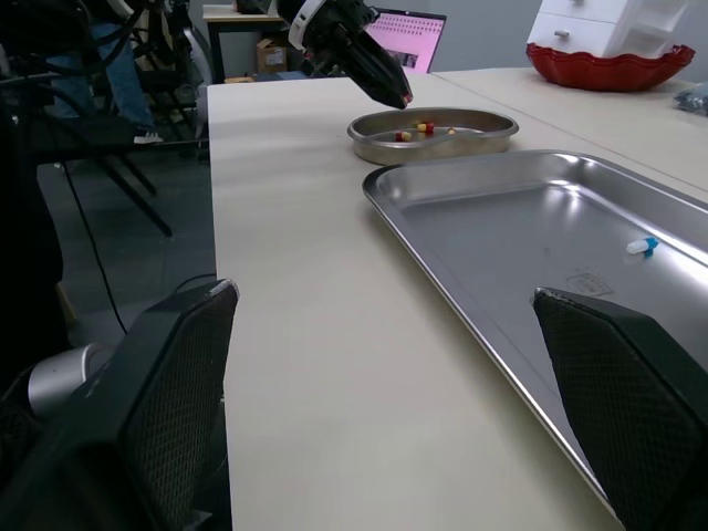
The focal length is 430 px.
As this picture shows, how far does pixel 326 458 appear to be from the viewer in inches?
6.36

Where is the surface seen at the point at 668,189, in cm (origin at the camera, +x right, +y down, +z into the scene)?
(22.7, -5.7, 30.8)

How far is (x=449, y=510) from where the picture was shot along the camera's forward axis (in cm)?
14.4

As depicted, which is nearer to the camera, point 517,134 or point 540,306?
point 540,306

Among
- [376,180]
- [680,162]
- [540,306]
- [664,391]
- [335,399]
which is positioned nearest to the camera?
[664,391]

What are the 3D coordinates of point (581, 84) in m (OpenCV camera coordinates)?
(0.369, -0.298, 0.694)

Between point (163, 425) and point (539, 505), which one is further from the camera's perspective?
point (539, 505)

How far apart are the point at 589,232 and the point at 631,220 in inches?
1.78

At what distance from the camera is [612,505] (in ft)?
0.240

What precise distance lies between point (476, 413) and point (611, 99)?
0.682m

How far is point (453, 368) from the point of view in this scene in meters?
0.198

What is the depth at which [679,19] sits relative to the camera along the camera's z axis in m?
0.594

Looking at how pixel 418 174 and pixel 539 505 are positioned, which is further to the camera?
pixel 418 174

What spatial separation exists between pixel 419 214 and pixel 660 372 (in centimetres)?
26.8

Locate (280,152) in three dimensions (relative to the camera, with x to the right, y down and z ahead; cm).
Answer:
(-7.7, -12.0, 44.7)

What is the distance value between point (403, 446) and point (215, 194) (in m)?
0.274

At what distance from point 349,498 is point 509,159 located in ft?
0.987

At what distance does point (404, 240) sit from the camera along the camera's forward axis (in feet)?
0.842

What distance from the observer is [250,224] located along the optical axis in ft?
1.050

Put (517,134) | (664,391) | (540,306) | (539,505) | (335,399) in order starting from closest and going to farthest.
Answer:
(664,391) → (540,306) → (539,505) → (335,399) → (517,134)

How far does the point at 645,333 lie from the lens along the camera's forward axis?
70mm

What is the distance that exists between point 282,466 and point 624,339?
0.129m

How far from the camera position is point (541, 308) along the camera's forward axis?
3.90 inches
